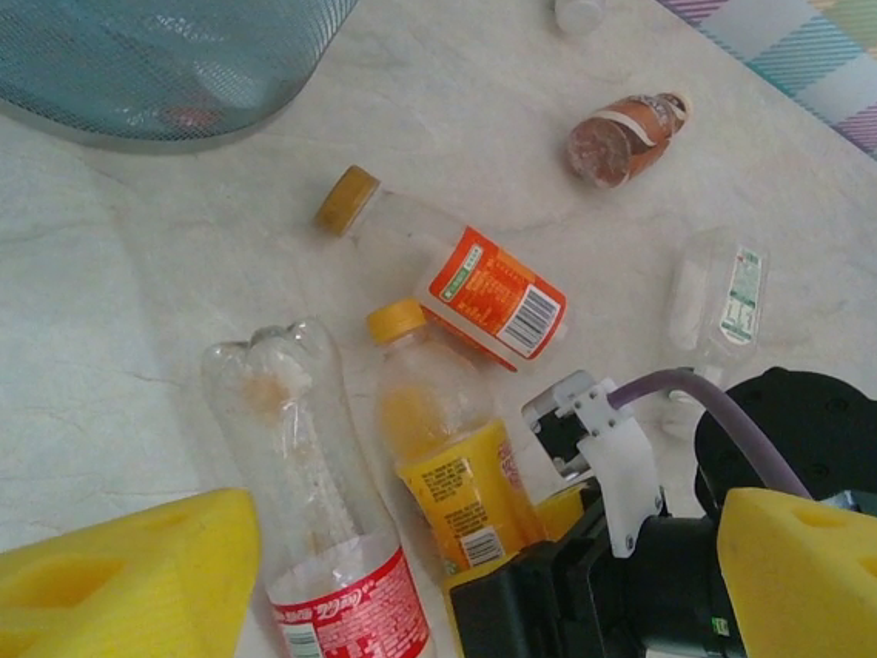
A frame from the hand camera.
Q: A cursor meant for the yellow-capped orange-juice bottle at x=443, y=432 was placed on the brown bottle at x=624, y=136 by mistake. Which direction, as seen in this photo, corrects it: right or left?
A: left
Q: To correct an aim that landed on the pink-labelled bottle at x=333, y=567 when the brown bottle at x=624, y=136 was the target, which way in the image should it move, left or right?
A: right
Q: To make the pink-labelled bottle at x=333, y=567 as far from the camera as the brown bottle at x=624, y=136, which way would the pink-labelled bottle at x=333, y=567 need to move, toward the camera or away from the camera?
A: away from the camera
